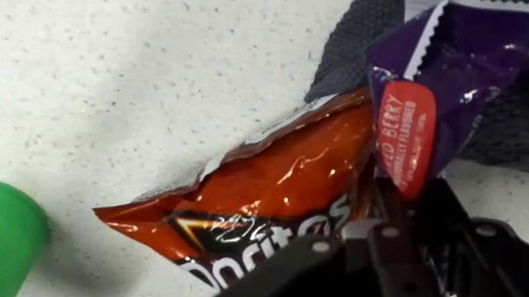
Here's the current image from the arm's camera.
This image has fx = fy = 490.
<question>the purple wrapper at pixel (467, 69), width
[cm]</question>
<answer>3.5 cm</answer>
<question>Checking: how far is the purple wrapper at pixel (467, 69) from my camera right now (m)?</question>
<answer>0.138 m</answer>
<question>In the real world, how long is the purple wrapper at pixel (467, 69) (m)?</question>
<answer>0.052 m</answer>
